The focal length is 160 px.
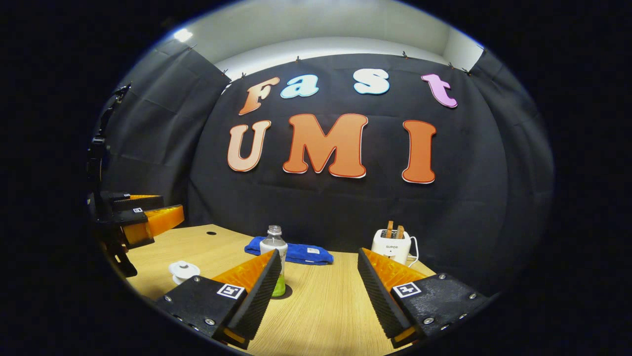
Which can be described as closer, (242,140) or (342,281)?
(342,281)

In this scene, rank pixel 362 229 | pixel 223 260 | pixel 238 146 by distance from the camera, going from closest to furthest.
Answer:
pixel 223 260 → pixel 362 229 → pixel 238 146

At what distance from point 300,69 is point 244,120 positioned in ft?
1.96

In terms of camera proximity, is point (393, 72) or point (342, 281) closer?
point (342, 281)

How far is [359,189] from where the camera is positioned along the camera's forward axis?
0.61 metres

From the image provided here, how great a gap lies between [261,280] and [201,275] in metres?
0.40

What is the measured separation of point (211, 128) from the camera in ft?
3.10

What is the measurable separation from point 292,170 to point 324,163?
14.8 centimetres

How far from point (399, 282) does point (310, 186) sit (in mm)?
603

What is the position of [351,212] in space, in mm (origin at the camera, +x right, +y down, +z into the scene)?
(135, 140, 611)

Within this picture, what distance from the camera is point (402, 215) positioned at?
55.7 centimetres

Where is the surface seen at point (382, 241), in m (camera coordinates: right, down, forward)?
(0.186, 0.194, 0.397)

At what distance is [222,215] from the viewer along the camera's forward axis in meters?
0.78

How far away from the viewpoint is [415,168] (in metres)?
0.56

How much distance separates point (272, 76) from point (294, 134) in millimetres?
761

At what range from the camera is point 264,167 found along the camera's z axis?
748 mm

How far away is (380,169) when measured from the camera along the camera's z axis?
1.982 feet

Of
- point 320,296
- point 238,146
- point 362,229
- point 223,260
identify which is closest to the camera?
point 320,296

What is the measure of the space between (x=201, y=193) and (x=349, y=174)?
90.9 cm

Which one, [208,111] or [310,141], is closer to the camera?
[310,141]

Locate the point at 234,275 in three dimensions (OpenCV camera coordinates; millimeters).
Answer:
(-59, 75, 82)

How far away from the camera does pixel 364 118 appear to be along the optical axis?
65.1 centimetres

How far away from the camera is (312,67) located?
0.86 meters
